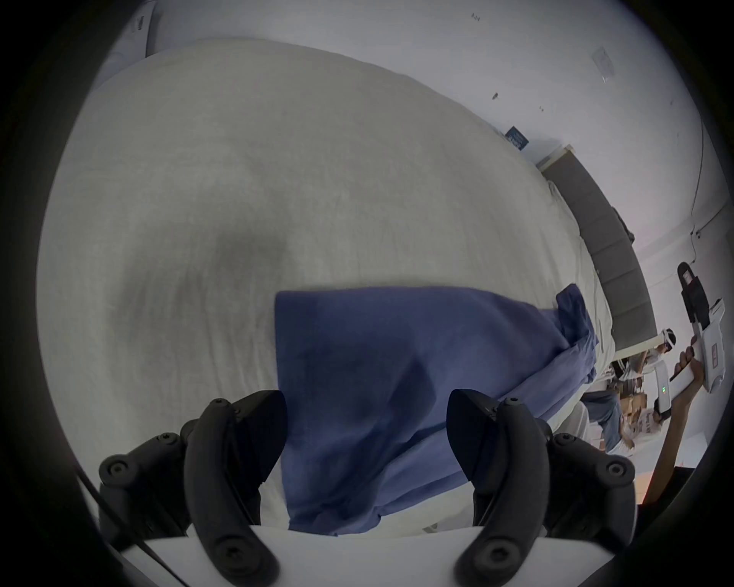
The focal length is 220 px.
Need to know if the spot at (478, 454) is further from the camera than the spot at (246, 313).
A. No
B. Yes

A. No

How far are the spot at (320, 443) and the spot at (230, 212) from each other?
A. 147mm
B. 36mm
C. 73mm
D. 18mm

A. 147mm

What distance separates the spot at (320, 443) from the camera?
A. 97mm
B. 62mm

A. 97mm

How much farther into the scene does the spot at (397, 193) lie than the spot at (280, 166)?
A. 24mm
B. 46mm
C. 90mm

B. 46mm

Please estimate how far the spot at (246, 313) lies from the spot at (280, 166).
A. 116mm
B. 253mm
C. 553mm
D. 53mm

A. 116mm

